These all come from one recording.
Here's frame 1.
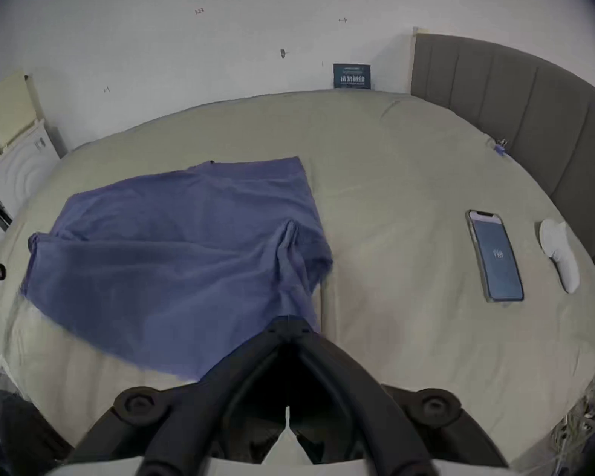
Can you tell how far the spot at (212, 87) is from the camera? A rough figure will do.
Roughly 77 cm from the viewpoint.
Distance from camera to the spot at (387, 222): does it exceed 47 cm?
no
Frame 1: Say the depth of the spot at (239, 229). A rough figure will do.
24 cm or so.
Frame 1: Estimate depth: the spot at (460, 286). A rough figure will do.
It's roughly 19 cm from the lens.
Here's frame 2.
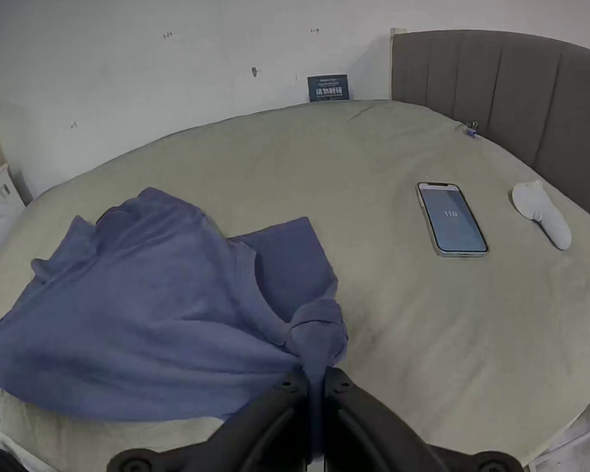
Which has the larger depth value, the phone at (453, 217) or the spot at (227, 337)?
the phone at (453, 217)
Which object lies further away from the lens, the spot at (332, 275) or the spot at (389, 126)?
The spot at (389, 126), I'd say.
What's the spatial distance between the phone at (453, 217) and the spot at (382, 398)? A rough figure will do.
The distance is about 24 cm.
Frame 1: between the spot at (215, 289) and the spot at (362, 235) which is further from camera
the spot at (362, 235)
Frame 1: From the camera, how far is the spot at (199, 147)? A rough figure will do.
Around 44 cm.
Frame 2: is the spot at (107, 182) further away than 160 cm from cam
no
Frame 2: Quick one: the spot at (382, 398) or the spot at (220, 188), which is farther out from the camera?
It would be the spot at (220, 188).
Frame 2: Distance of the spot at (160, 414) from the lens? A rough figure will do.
It's roughly 15 cm from the lens.
